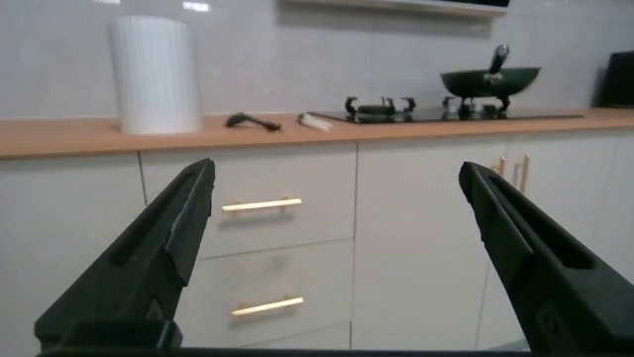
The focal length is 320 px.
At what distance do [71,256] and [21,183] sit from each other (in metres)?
0.14

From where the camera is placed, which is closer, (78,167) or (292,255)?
(78,167)

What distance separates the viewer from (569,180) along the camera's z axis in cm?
94.3

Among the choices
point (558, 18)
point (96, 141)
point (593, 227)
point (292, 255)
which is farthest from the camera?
point (558, 18)

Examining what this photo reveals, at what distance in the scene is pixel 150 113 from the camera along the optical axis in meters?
0.57

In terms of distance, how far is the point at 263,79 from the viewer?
114.7 cm

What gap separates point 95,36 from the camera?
964 millimetres

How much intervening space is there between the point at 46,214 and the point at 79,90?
62.2 cm

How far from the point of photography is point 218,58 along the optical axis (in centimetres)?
108.4

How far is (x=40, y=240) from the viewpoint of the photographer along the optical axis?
54.3 centimetres

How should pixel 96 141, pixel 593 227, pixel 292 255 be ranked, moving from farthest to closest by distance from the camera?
pixel 593 227 → pixel 292 255 → pixel 96 141

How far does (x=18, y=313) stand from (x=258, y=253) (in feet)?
1.38

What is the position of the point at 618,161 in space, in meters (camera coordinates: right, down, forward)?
(0.940, -0.051, 0.991)

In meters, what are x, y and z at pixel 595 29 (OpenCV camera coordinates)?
(1.384, -0.728, 1.580)

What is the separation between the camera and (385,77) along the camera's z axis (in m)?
1.30

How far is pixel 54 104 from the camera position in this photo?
978 millimetres

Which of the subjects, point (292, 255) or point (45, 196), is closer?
point (45, 196)

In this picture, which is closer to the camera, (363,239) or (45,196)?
(45,196)

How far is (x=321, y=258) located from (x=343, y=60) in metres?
0.80

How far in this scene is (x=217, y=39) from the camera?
106.8 centimetres

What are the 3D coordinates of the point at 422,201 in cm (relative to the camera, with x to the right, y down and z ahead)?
(26.4, 5.9, 79.1)

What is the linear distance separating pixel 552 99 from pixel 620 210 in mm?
764

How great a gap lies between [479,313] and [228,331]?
2.488 ft
